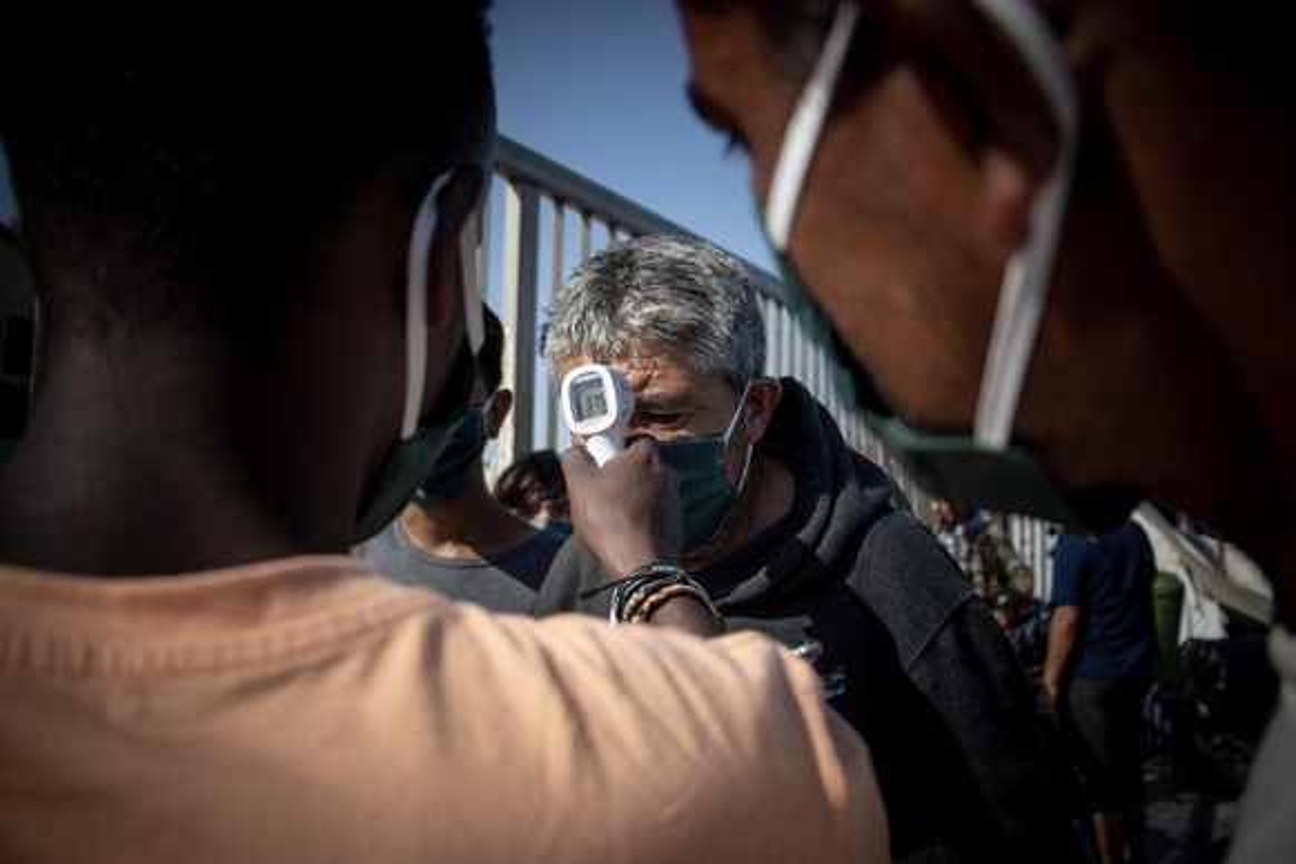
In this photo, of the green mask at (704, 482) and the beaded bracelet at (655, 593), the one closer to the camera is the beaded bracelet.
The 3D distance between the green mask at (704, 482) and the mask ear loop at (421, 299) comes to 18.8 inches.
From the viewpoint of this photo, the mask ear loop at (421, 299) is 27.8 inches away.
